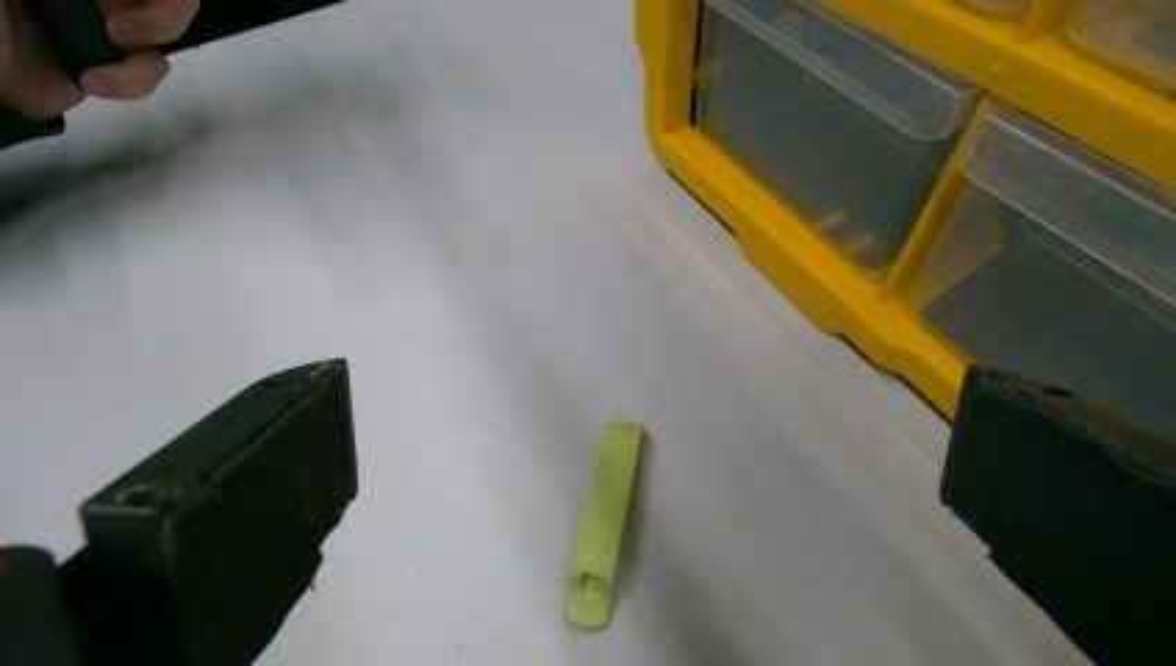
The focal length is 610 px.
**Give an estimate of the overall length of the strip seen at (606,525).**
6.7 centimetres

**For a two-finger grasp, how wide is the strip seen at (606,525)?**
1.4 centimetres

**Checking: how far is the strip seen at (606,525) from my camera right now?**
18.9 centimetres

